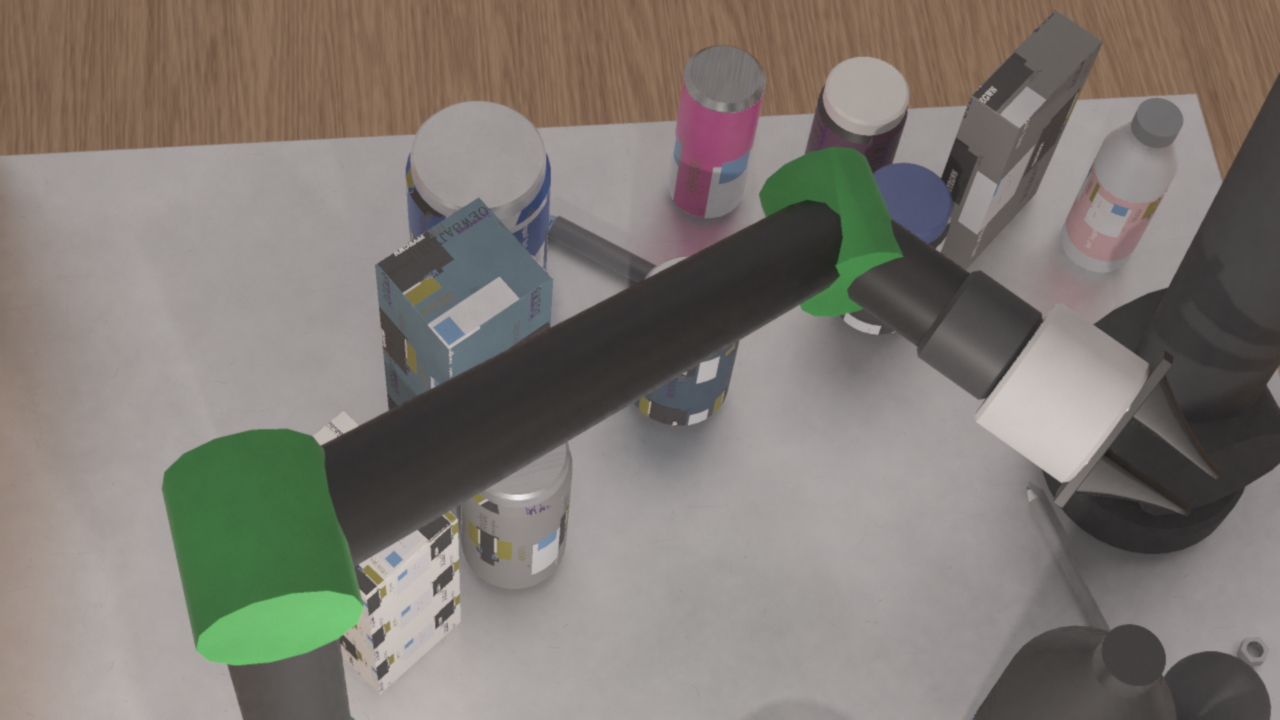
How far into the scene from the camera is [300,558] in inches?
27.54

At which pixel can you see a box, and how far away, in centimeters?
(1013, 133), 122.5 centimeters

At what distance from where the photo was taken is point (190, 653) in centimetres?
120.8

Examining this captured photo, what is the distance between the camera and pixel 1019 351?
3.282 ft

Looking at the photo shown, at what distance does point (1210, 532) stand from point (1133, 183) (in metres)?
0.230

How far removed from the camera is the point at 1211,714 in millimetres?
1169

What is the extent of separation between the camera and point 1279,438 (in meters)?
1.184

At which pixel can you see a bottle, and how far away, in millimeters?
(1123, 188), 1295 millimeters

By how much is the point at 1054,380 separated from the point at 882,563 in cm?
31.0

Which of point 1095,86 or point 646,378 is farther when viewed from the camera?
point 1095,86

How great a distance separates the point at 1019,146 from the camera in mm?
1251

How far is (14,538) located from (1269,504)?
80.2cm

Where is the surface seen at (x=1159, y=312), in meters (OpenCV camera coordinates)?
(0.298, -0.027, 1.146)

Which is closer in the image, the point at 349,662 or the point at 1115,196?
the point at 349,662

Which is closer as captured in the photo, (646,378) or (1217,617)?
(646,378)

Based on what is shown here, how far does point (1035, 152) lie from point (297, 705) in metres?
0.690

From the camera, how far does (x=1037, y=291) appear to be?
137.2 centimetres

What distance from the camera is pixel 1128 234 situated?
52.75 inches

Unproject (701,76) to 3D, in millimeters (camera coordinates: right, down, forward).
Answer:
(39, -181, 1273)
